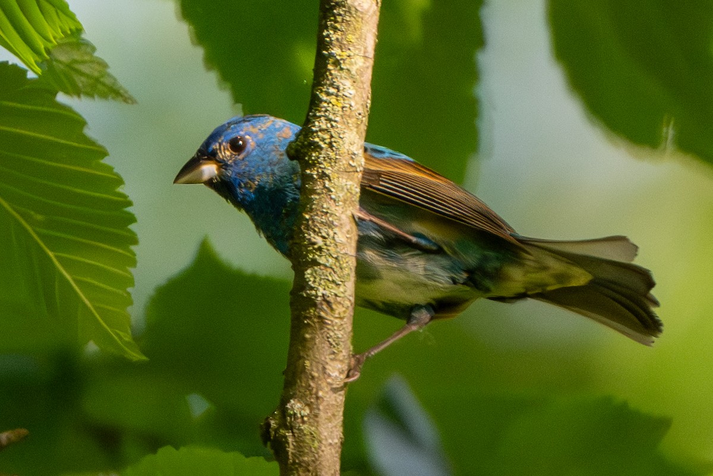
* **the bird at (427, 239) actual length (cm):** 13
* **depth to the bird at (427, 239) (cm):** 25
